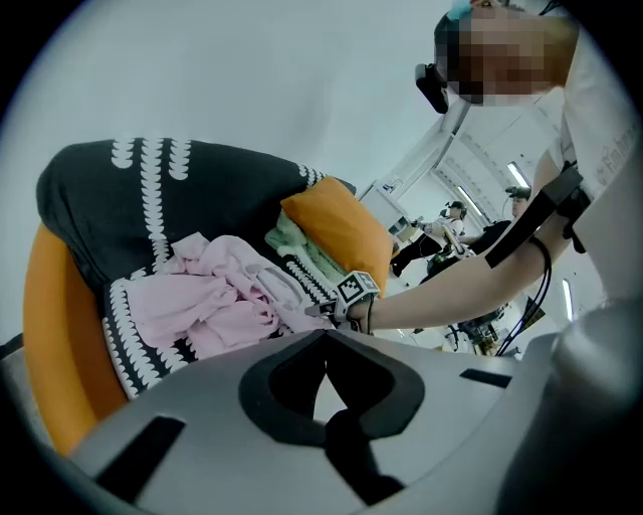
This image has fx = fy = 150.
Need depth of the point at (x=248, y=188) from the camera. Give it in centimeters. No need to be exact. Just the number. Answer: 44
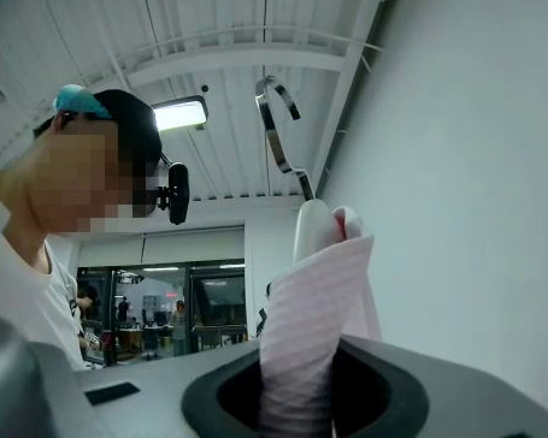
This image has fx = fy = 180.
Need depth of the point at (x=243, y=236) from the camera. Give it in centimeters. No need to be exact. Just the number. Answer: 265
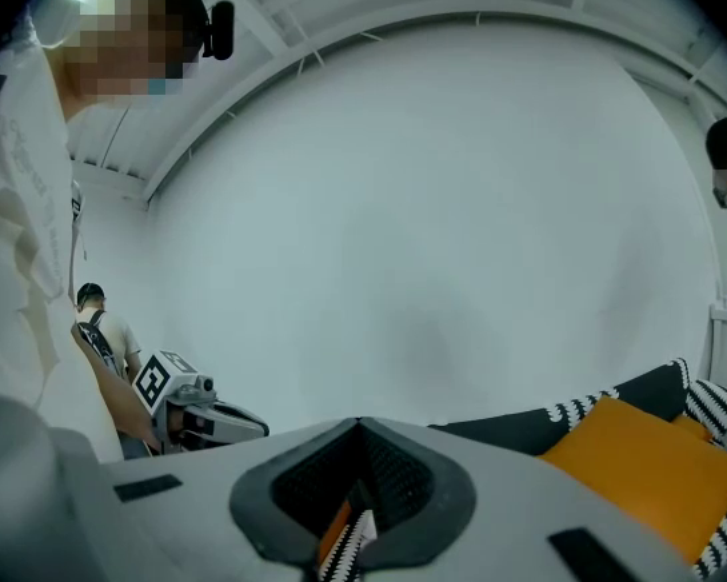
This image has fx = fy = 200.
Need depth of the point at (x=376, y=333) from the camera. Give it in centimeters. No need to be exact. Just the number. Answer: 70
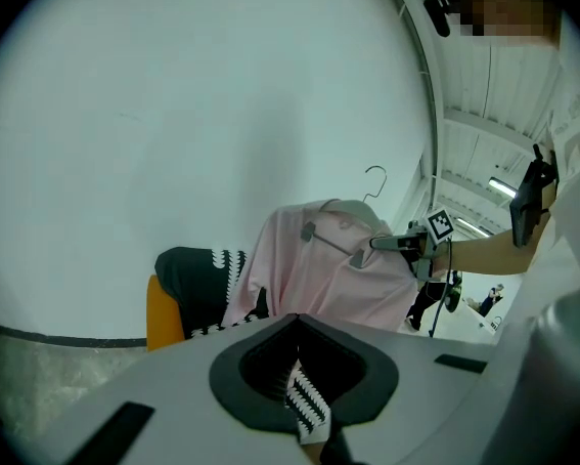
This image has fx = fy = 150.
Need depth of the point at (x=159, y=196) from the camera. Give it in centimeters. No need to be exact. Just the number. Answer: 39
